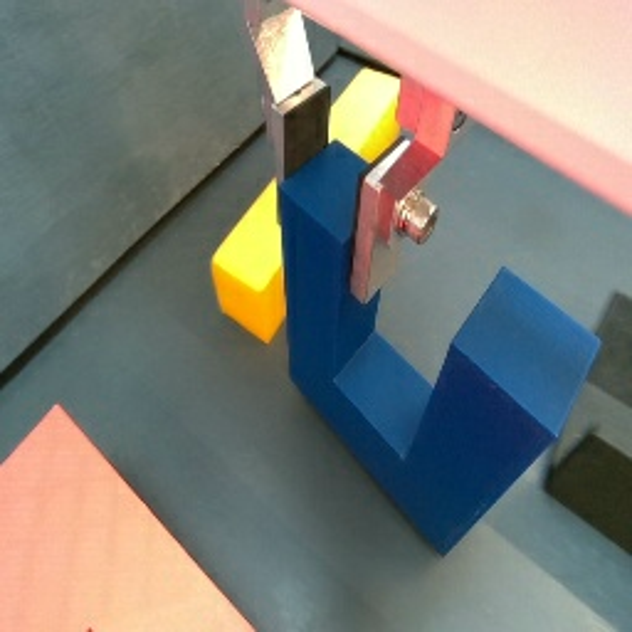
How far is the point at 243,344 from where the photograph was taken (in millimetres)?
239

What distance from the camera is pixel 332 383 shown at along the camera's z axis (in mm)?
177

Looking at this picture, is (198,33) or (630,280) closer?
(630,280)

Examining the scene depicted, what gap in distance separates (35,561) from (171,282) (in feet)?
0.51

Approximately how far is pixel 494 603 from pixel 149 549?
14.8 centimetres

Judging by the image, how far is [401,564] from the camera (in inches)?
7.08

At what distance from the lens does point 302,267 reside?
0.15 metres

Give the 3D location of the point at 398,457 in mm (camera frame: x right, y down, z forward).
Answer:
(38, 44, 162)

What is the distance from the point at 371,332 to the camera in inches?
7.39

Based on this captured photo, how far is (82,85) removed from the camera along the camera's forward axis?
25.4 cm

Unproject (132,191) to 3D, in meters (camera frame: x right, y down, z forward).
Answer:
(-0.124, -0.067, 0.271)

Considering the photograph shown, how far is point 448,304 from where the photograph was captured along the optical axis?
0.823 feet

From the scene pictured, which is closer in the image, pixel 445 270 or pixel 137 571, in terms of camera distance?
pixel 137 571

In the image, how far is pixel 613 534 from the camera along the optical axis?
179mm

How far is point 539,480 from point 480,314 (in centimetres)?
12.8

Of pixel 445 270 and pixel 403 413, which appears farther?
pixel 445 270

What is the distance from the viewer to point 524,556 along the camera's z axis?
0.591 feet

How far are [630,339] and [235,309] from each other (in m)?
0.22

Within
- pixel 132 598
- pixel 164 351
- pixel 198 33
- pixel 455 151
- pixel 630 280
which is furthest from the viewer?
pixel 455 151

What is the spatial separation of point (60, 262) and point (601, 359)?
0.32 metres

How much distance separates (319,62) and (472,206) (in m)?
0.19

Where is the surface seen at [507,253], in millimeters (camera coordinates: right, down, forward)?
(140, -35, 271)

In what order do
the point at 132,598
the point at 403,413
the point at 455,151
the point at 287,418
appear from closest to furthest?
the point at 132,598 < the point at 403,413 < the point at 287,418 < the point at 455,151
